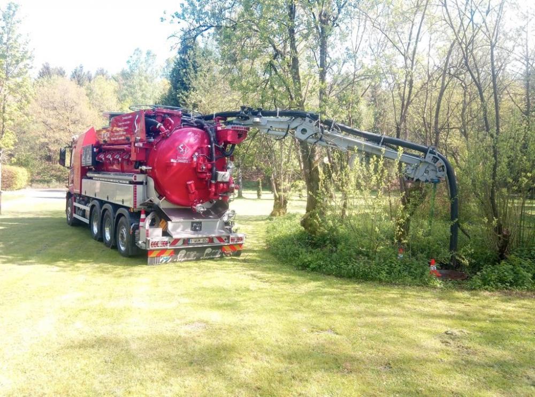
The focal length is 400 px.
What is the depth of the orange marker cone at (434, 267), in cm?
728.1
